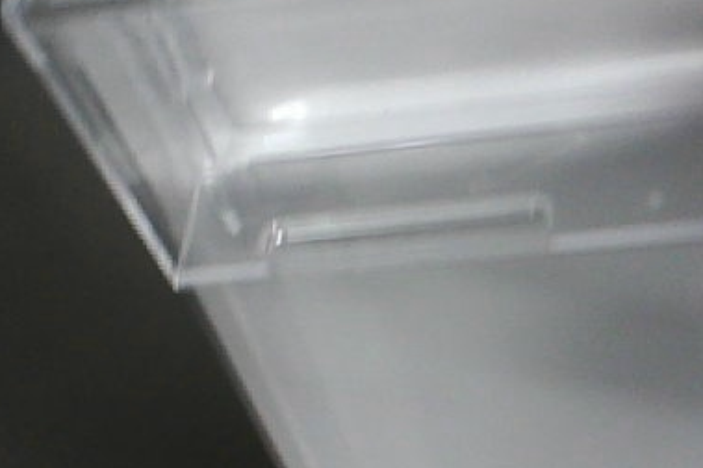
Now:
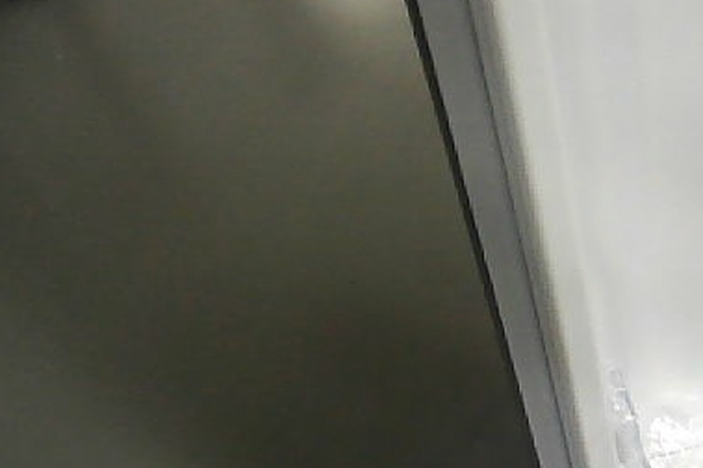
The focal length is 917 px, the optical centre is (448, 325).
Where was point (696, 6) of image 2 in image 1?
[495, 424]
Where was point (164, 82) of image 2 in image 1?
[53, 182]
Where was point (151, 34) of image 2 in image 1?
[41, 128]
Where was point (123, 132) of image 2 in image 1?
[7, 236]
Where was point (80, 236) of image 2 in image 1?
out of view
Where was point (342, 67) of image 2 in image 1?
hidden
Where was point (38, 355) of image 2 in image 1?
out of view
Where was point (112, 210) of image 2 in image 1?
out of view
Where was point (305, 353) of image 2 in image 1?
out of view
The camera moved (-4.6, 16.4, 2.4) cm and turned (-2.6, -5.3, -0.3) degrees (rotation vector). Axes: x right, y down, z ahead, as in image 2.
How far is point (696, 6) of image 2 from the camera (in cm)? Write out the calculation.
Same point in image 1: (495, 424)
Lens distortion: small
Without the rotation = (495, 424) rotated by (2.6, 5.3, 0.3) degrees = (580, 383)
Shift in y = 383 − 6 = 377 px
Pixels from centre = 383 − 325 = 58 px
Depth = (focal length × move down − pixels from centre × move ahead) ÷ shift = (917 × 16.4 − 58 × 2.4) ÷ 377 = (15038.8 − 139.2) ÷ 377 = 14899.6 ÷ 377 = 39.5 cm
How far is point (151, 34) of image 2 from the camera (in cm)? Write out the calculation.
Same point in image 1: (41, 128)
Lens distortion: small
Without the rotation = (41, 128) rotated by (2.6, 5.3, 0.3) degrees = (136, 90)
Shift in y = 90 − 34 = 56 px
Pixels from centre = 90 − 325 = -235 px
Depth = (focal length × move down − pixels from centre × move ahead) ÷ shift = (917 × 16.4 − (-235) × 2.4) ÷ 56 = (15038.8 − (-564)) ÷ 56 = 15602.8 ÷ 56 = 278.6 cm
